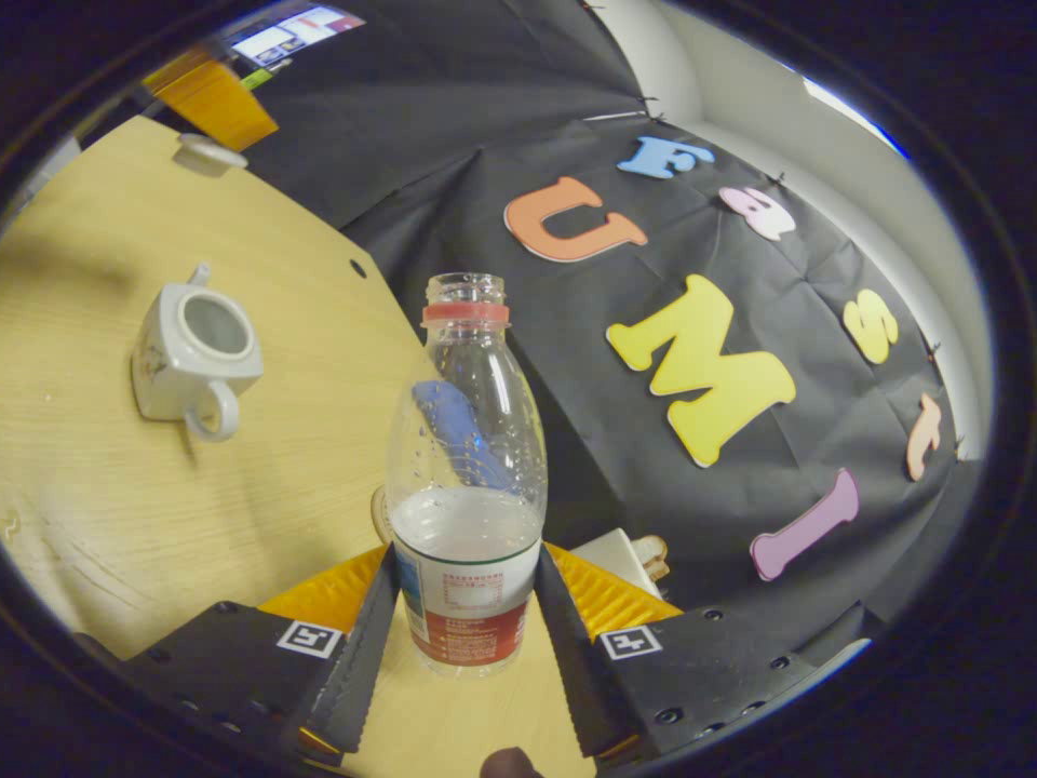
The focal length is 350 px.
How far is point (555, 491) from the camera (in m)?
0.554
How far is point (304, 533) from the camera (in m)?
0.151
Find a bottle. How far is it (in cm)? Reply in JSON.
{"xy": [468, 463], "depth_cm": 10.2}
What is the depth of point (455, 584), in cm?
10.2
